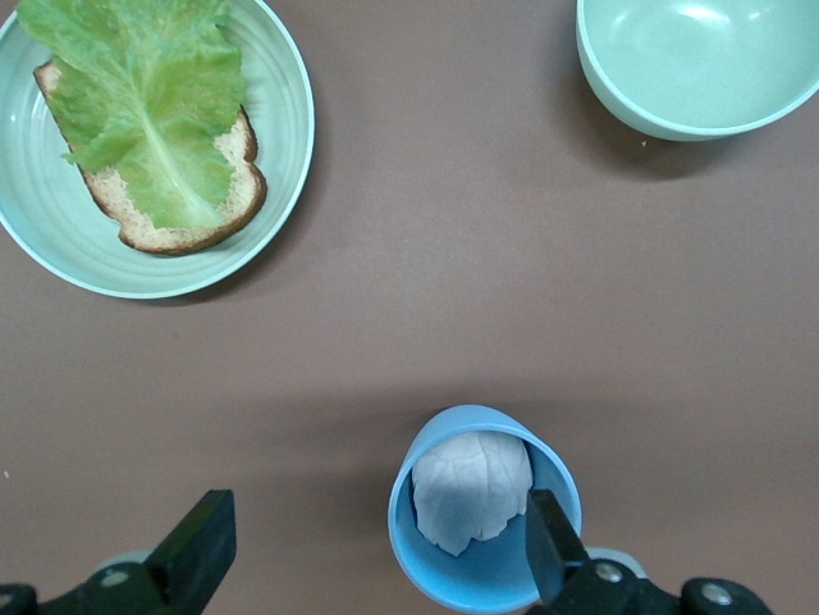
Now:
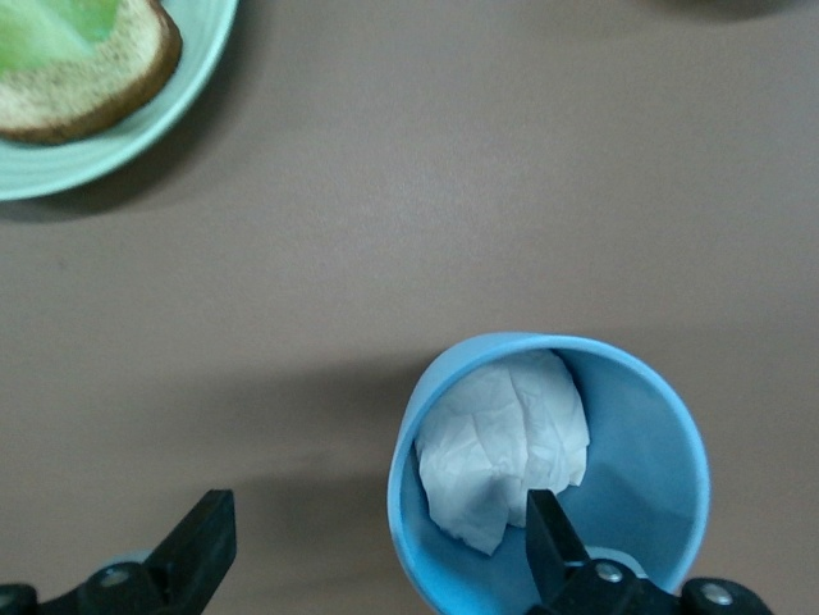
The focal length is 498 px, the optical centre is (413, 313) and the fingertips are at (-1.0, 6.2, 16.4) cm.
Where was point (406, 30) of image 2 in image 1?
[423, 179]
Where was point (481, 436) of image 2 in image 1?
[457, 476]
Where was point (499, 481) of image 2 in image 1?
[468, 507]
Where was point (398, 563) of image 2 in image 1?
[393, 554]
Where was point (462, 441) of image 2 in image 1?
[444, 478]
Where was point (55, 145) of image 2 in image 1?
[179, 256]
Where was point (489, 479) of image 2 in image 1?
[461, 506]
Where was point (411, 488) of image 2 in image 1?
[406, 507]
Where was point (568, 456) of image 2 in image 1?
[516, 494]
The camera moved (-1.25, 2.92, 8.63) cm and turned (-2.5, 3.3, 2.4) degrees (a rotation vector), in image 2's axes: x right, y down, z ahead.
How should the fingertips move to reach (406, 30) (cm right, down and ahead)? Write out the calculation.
In image 1: (423, 179)
Lens distortion: small
Without the rotation = (423, 179) rotated by (2.5, -3.3, -2.4) degrees = (388, 156)
Parallax in y = 156 − 30 = 126 px
Pixels from centre = 156 − 313 = -157 px
Depth = (focal length × move down − pixels from centre × move ahead) / parallax = (498 × 2.92 − (-157) × 8.63) / 126 = (1454.16 − (-1354.91)) / 126 = 2809.07 / 126 = 22.3 cm
Right of the camera = (x − centre x) × depth / focal length = (406 − 413) × 22.3 / 498 = -0.3 cm
Down from the camera = (y − centre y) × depth / focal length = (30 − 313) × 22.3 / 498 = -12.7 cm
From the fingertips = (right, down, depth) − fingertips = (-0.3, -12.7, 22.3) − (-1.0, 6.2, 16.4) = (0.7, -18.9, 5.9) cm
Is that point where the fingertips would close? no
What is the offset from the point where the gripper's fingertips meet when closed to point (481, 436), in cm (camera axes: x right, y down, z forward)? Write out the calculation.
In image 1: (457, 476)
Lens distortion: small
Without the rotation = (457, 476) rotated by (2.5, -3.3, -2.4) degrees = (434, 450)
Parallax in x = 434 − 481 = -47 px
Pixels from centre = 434 − 413 = 21 px
Depth = (focal length × move right − pixels from centre × move ahead) / parallax = (498 × (-1.25) − 21 × 8.63) / (-47) = (-622.5 − 181.23) / (-47) = -803.73 / (-47) = 17.1 cm
Right of the camera = (x − centre x) × depth / focal length = (481 − 413) × 17.1 / 498 = 2.3 cm
Down from the camera = (y − centre y) × depth / focal length = (436 − 313) × 17.1 / 498 = 4.2 cm
From the fingertips = (right, down, depth) − fingertips = (2.3, 4.2, 17.1) − (-1.0, 6.2, 16.4) = (3.3, -2.0, 0.7) cm
Is that point where the fingertips would close? no
